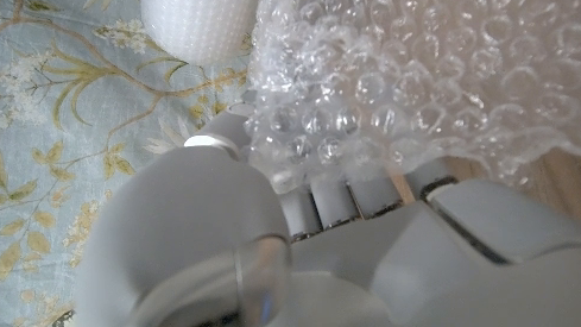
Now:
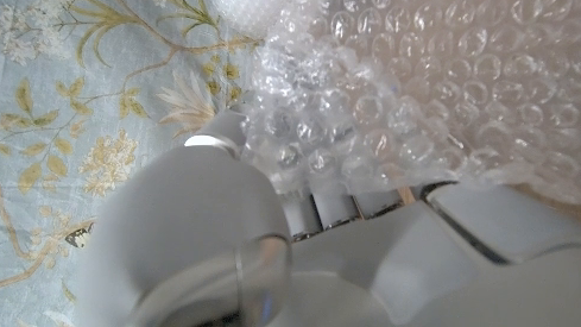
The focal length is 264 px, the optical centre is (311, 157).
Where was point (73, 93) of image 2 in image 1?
[51, 159]
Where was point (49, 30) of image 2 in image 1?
[21, 95]
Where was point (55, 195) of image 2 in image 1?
[38, 276]
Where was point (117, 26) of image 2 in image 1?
[95, 81]
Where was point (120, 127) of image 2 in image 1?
[106, 189]
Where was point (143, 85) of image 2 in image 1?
[128, 139]
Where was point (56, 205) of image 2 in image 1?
[40, 287]
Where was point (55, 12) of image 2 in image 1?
[27, 75]
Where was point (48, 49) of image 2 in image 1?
[21, 115]
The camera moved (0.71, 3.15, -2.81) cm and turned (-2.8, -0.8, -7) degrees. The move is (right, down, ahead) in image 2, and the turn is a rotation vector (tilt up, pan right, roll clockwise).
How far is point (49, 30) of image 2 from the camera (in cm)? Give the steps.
In image 1: (21, 95)
Lens distortion: small, but non-square pixels can throw off triangulation
Depth by eye ≈ 43.1 cm
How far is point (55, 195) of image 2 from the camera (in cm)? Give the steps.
In image 1: (38, 276)
Lens distortion: small, but non-square pixels can throw off triangulation
Depth by eye ≈ 38.7 cm
